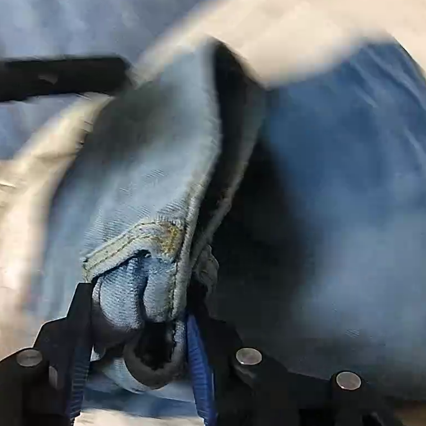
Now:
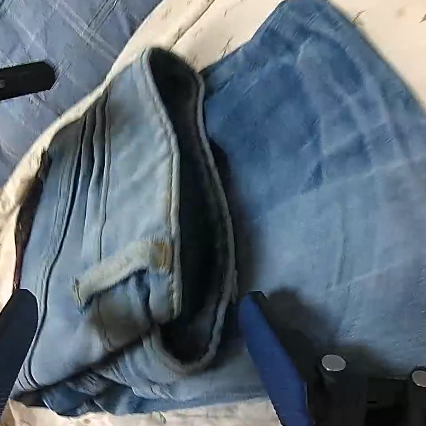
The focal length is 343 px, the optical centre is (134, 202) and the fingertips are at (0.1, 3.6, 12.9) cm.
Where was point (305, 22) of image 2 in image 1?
[384, 68]
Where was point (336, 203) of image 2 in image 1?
[391, 244]
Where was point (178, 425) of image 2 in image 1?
out of view
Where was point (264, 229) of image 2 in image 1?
[316, 254]
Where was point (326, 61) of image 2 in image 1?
[402, 111]
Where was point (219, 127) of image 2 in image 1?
[283, 146]
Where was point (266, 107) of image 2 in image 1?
[336, 141]
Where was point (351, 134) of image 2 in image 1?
[417, 185]
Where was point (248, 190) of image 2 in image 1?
[304, 213]
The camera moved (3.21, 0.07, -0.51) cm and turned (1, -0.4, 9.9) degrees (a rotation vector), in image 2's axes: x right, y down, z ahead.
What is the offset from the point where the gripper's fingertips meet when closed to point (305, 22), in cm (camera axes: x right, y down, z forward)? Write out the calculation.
In image 1: (384, 68)
Lens distortion: too large to triangulate
Estimated depth ≈ 13.9 cm
Right of the camera ≈ 8.6 cm
Down from the camera ≈ -9.0 cm
From the fingertips = (right, down, depth) − fingertips = (8.6, -9.0, 13.9) − (0.1, 3.6, 12.9) = (8.5, -12.6, 1.0) cm
Would closing now pinch that exact spot? no
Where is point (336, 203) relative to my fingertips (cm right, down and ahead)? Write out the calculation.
In image 1: (391, 244)
Lens distortion: too large to triangulate
Estimated depth ≈ 11.0 cm
Right of the camera ≈ 7.4 cm
Down from the camera ≈ 0.0 cm
From the fingertips = (right, down, depth) − fingertips = (7.4, 0.0, 11.0) − (0.1, 3.6, 12.9) = (7.3, -3.6, -1.9) cm
Would closing now pinch that exact spot? no
